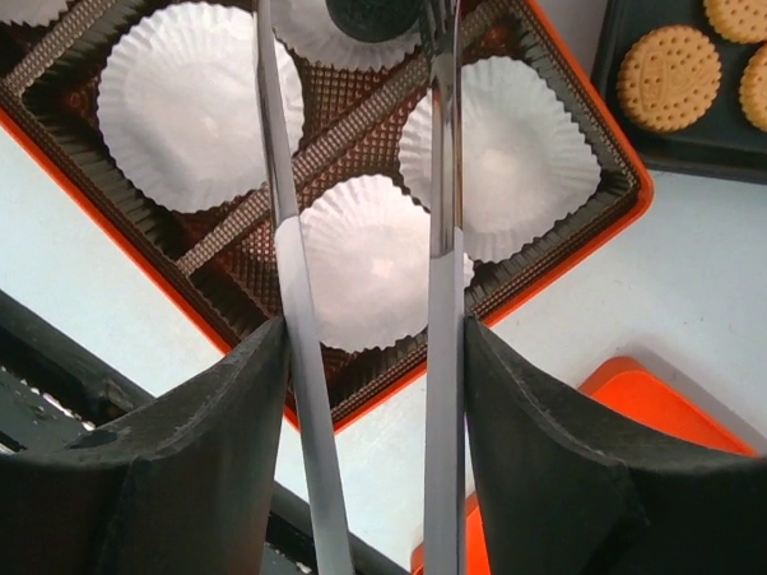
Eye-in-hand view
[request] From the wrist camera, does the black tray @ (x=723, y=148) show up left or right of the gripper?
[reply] right
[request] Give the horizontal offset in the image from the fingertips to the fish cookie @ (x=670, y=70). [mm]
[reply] right 141 millimetres
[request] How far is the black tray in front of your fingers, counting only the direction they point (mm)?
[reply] 143 millimetres
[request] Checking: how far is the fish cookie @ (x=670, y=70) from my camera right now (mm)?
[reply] 260 millimetres
